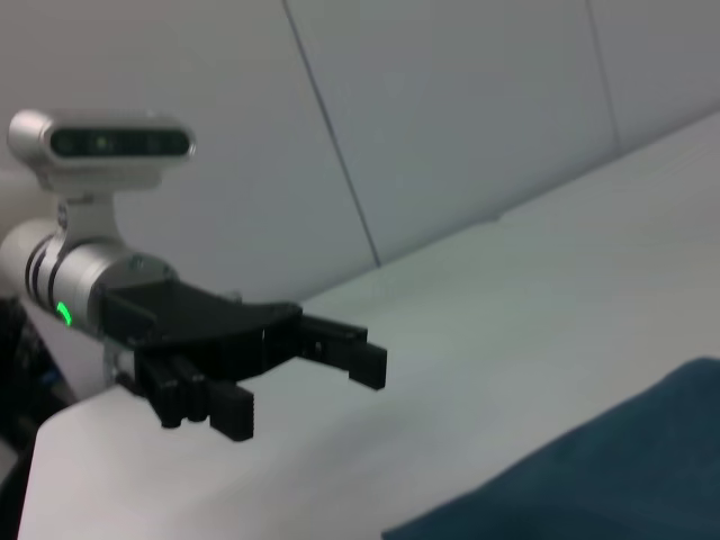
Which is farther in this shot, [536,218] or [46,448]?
[536,218]

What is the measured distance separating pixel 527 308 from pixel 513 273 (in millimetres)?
91

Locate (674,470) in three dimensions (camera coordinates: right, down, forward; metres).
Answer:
(0.174, 0.112, 0.389)

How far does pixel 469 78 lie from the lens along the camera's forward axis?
87.6 centimetres

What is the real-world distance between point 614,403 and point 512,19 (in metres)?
0.579

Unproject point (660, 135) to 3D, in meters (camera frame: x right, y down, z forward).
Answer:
(0.430, -0.200, 1.005)

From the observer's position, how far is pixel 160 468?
1.969 feet

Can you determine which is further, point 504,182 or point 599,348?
point 504,182

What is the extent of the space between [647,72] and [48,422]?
2.947 feet

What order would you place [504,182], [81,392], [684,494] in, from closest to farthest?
[684,494], [81,392], [504,182]

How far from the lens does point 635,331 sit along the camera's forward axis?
1.776ft

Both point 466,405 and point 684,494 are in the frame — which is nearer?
point 684,494

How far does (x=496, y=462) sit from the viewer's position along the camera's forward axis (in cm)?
45.1

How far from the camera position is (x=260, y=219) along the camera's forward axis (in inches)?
32.99

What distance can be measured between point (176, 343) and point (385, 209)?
588mm

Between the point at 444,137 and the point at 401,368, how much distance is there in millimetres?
383

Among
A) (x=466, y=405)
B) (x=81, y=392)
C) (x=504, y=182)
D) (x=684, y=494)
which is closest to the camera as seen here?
(x=684, y=494)

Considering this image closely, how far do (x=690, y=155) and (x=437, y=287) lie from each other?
0.389 m

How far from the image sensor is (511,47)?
0.884 metres

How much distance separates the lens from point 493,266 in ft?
2.519

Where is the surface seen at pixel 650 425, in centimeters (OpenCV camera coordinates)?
(17.8, 9.6, 43.2)

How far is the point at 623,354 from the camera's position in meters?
0.516

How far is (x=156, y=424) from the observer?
681 mm
